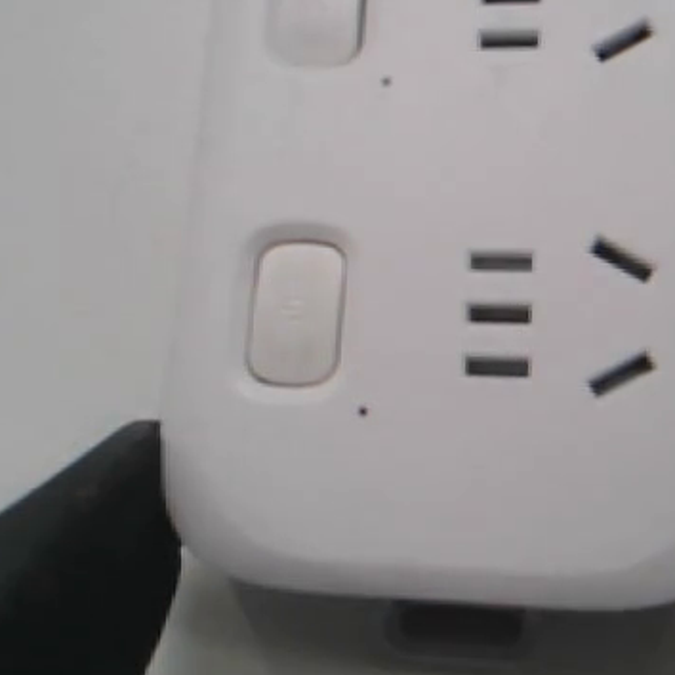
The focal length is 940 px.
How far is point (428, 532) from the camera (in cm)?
10.2
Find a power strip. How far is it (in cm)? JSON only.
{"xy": [462, 376], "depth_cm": 10.6}
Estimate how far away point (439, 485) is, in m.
0.10
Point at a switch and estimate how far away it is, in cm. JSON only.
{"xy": [300, 275], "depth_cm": 11.3}
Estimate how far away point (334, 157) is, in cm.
11.6
